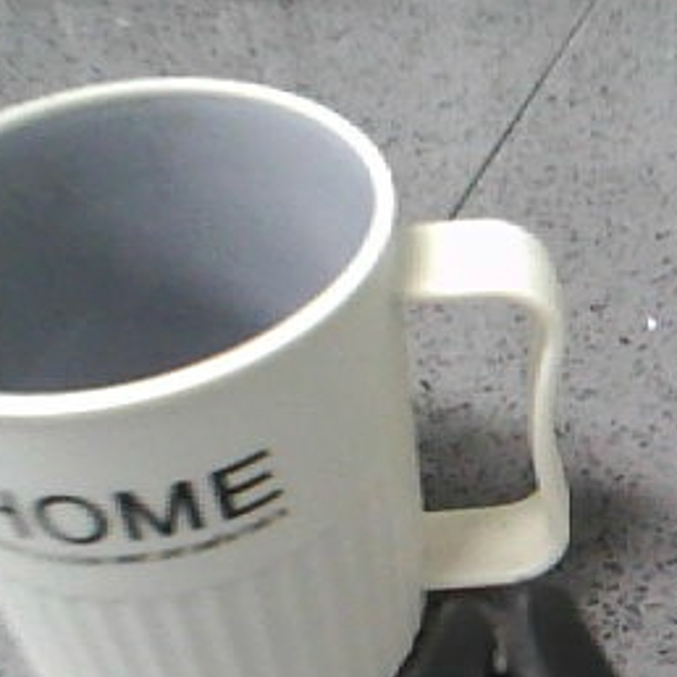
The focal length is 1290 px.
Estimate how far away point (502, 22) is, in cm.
43.0
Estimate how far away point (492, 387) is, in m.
0.30
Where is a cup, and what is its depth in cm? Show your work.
Position in the image: (114, 308)
Edges: (63, 96), (407, 651)
Size in pixels = sqrt((407 - 63)^2 + (651 - 96)^2) = 653 px
Actual size: about 11.4 cm
Depth = focal length * actual size / size in pixels = 1290 * 11.4 / 653 = 22.5 cm
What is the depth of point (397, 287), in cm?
19.1
